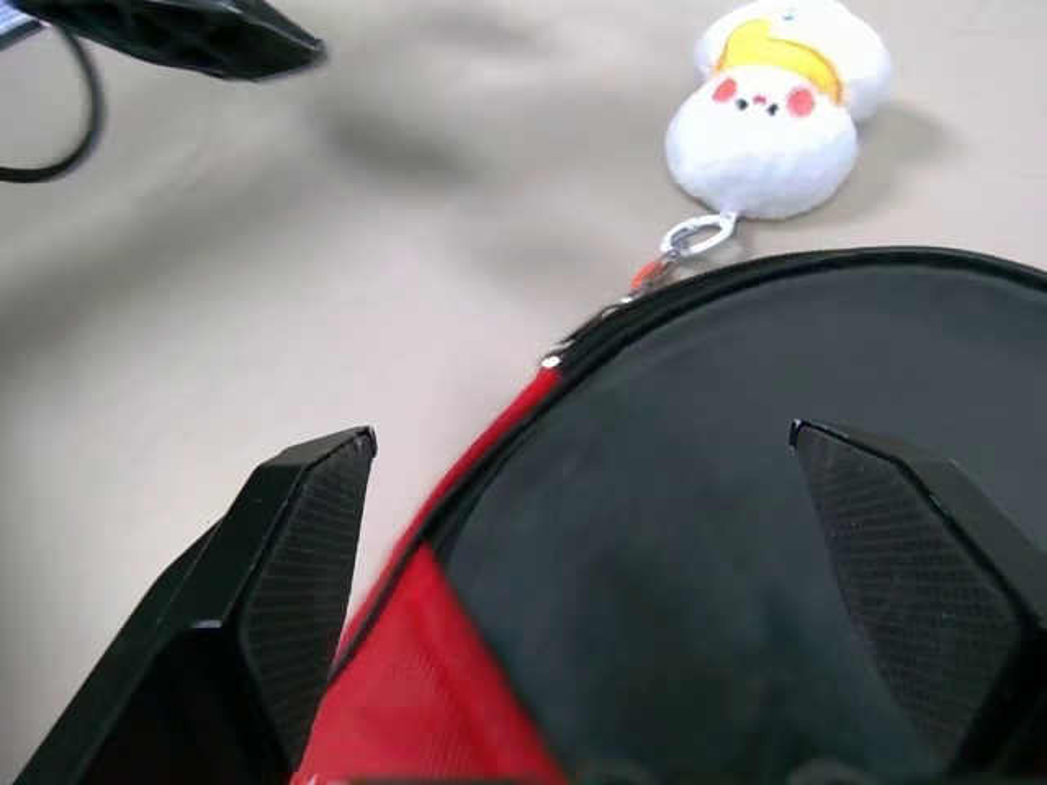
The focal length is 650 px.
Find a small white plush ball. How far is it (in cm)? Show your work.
Pixel: (761, 146)
Edge pixels: (692, 97), (829, 196)
Span in the image = √((829 − 692)² + (196 − 97)²) = 169 px
Real span ≈ 5.4 cm
Depth = focal length × real span / span in the image = 650 × 5.4 / 169 = 20.8 cm
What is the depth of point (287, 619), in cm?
6.9
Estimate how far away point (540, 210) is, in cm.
23.4
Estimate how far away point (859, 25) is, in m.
0.20
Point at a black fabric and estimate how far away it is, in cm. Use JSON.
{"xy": [642, 568], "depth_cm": 15.3}
